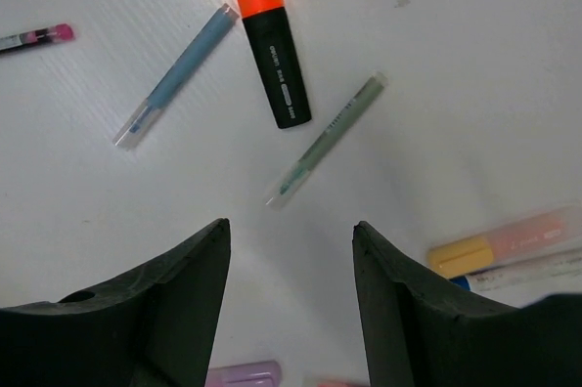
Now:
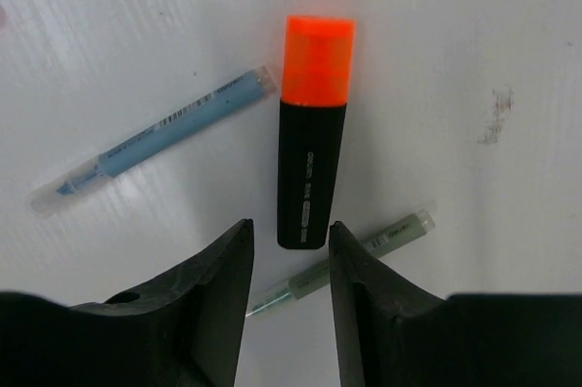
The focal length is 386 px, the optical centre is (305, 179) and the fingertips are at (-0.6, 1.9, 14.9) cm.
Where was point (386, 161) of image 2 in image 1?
[333, 42]
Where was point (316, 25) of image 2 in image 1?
out of view
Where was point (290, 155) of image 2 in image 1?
[260, 55]
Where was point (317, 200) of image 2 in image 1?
[290, 81]
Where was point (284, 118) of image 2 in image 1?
[248, 29]
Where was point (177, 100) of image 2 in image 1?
[183, 44]
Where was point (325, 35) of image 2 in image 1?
out of view
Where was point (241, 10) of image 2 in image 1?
out of view
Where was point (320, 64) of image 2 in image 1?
out of view
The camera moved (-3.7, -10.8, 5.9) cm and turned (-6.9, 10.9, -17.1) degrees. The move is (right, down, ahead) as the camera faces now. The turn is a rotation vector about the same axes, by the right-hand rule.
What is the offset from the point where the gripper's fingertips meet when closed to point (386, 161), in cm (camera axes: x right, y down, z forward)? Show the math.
Match in image 1: (333, 42)
Lens distortion: small
Without the rotation = (333, 42) rotated by (6.9, -10.9, 17.1) degrees = (308, -7)
Parallax in y = -7 - 161 = -168 px
Pixels from centre = -7 - 179 = -186 px
Depth = (focal length * move down - pixels from centre * move ahead) / parallax = (386 * (-10.8) - (-186) * 5.9) / (-168) = (-4168.8 - (-1097.4)) / (-168) = -3071.4 / (-168) = 18.3 cm
Right of the camera = (x - centre x) * depth / focal length = (386 - 305) * 18.3 / 386 = 3.8 cm
Down from the camera = (y - centre y) * depth / focal length = (161 - 179) * 18.3 / 386 = -0.9 cm
Offset = (right, down, depth) - fingertips = (3.8, -0.9, 18.3) - (-0.6, 1.9, 14.9) = (4.4, -2.8, 3.4) cm
Is that point where the fingertips would close? no
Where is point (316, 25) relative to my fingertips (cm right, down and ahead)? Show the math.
Match in image 1: out of view, so can't triangulate
Depth ≈ 14.2 cm
Right of the camera = (x - centre x) * depth / focal length = (316 - 305) * 14.2 / 386 = 0.4 cm
Down from the camera = (y - centre y) * depth / focal length = (25 - 179) * 14.2 / 386 = -5.7 cm
Offset = (right, down, depth) - fingertips = (0.4, -5.7, 14.2) - (-0.6, 1.9, 14.9) = (1.0, -7.6, -0.7) cm
Is that point where the fingertips would close? no
